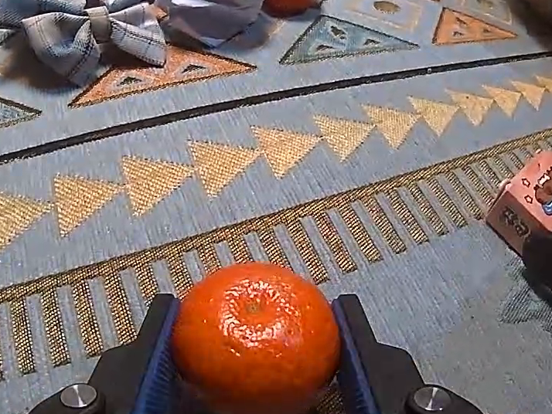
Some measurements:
Using screen coordinates where y increases downward, is the dy needed to move a cursor from the plaid bow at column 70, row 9 to the orange at column 255, row 337 negative or positive?
Answer:
positive
If the orange at column 255, row 337 gets picked up only if it is not closer to the camera than the plaid bow, does the orange at column 255, row 337 get picked up?
Answer:
no
In a depth map coloured red for near and blue for far, would the plaid bow be bluer than the orange at column 255, row 337?
Answer:
yes
Which thirds line would the plaid bow have to cross the centre of the frame to reach: left or right?
Answer:
right
Placing cropped thumbnails of the plaid bow and the orange at column 255, row 337 side by side in their original left-to-right order, which would be at the left end, the orange at column 255, row 337 or the plaid bow?
Answer:
the plaid bow
